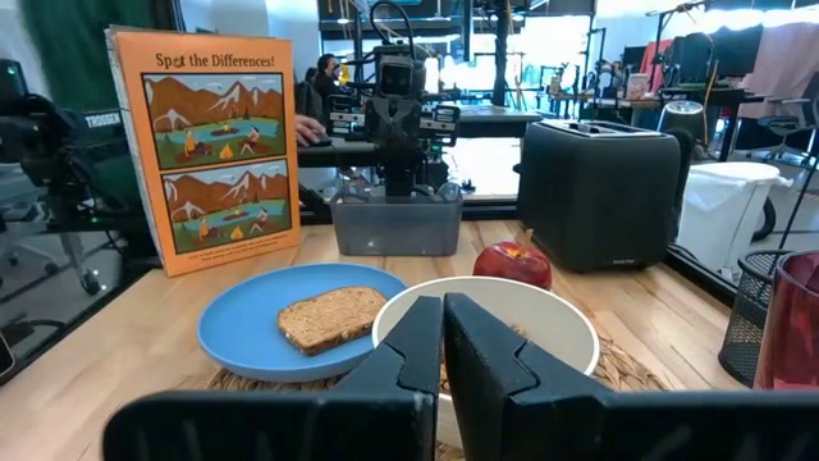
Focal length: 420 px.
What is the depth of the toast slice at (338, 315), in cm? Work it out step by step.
True size ≈ 10.5 cm
Endpoints: (286, 336), (383, 297)
Size in pixels = √((383 - 286)² + (336 - 297)²) = 105 px
Distance = focal length × true size / size in pixels = 420 × 10.5 / 105 = 42.0 cm
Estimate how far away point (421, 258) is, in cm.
60.8
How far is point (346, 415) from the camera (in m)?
0.035
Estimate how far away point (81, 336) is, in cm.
42.9
